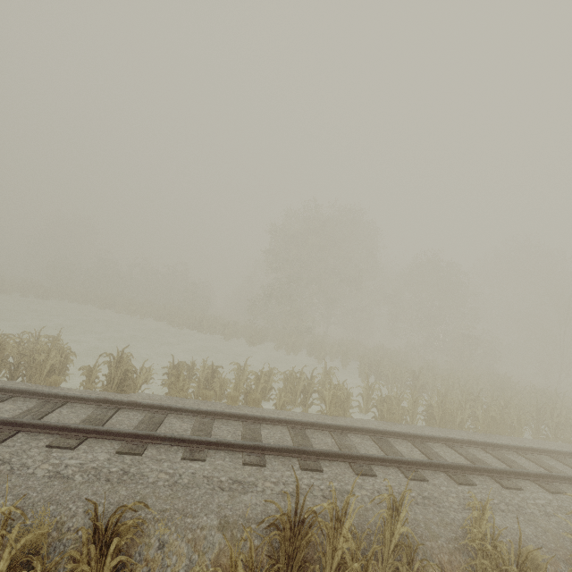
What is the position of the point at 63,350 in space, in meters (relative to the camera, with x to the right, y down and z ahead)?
(-7.94, 2.32, 10.22)

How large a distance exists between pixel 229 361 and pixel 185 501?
14400 millimetres

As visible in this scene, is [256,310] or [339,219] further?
[339,219]

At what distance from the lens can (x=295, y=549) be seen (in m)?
4.01

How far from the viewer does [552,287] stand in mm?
33625

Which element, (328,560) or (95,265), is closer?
(328,560)

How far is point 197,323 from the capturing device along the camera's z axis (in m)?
27.0

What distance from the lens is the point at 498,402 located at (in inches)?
493

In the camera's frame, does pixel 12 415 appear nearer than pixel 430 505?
No

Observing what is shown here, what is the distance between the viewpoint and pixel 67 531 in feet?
13.2

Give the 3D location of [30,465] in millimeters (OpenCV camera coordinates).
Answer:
(-4374, 3072, 4902)

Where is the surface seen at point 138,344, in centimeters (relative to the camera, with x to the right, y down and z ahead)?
(-1021, 404, 1975)

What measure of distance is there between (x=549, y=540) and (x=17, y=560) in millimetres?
8533

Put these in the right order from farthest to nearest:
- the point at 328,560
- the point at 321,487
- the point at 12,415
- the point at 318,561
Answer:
the point at 12,415 → the point at 321,487 → the point at 318,561 → the point at 328,560

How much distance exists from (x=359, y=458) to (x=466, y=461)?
136 inches

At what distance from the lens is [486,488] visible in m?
6.53

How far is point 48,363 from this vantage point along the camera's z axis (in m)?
9.31

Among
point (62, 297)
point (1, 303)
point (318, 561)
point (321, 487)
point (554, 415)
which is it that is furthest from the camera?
point (62, 297)

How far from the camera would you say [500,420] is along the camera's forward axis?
39.1 feet

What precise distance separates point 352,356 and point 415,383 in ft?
28.8

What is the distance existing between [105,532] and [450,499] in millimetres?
6370
